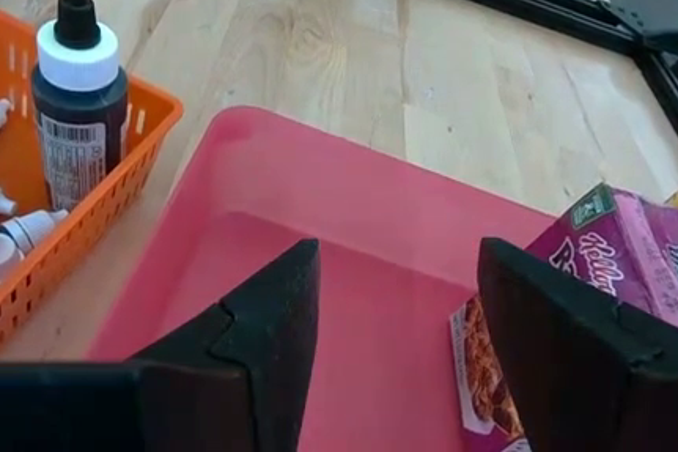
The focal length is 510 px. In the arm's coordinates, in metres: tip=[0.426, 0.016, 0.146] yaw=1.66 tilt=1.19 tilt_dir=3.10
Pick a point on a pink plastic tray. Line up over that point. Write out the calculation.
Pink plastic tray: at (280, 185)
Going straight down, the gripper lands: below the image
Gap right in the image ≈ -0.015 m
Gap up in the image ≈ 0.121 m
Image right, in the arm's axes = (cos(yaw), sin(yaw)) = (cos(1.66), sin(1.66)) = (-0.089, 0.996)
Image up, in the arm's axes = (-sin(yaw), cos(yaw)) = (-0.996, -0.089)
Move = gap right × image right + gap up × image up = -0.015 × (-0.089, 0.996) + 0.121 × (-0.996, -0.089) = (-0.119, -0.026) m
New position = tip + move = (0.426, 0.016) + (-0.119, -0.026) = (0.307, -0.010) m
Distance to move = √((-0.119)² + (-0.026)²) = 0.122 m
Lined up to begin with (within 0.02 m)? 0.122 ≥ 0.02, so no
